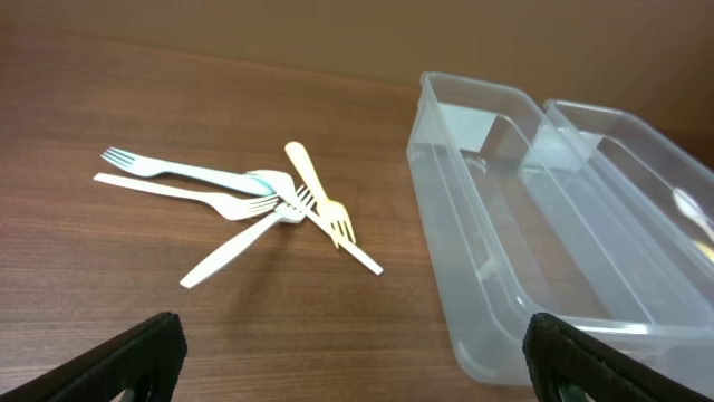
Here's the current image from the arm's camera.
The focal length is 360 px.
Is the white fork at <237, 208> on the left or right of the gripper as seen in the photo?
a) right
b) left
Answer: b
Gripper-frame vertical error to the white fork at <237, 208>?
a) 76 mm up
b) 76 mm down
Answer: b
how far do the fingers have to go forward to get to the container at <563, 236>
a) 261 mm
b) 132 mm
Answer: a
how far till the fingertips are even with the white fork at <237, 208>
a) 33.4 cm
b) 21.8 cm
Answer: b
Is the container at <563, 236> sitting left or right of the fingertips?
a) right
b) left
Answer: a
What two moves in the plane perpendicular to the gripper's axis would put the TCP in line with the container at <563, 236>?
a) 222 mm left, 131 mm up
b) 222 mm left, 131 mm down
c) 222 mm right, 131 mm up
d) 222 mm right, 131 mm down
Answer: d
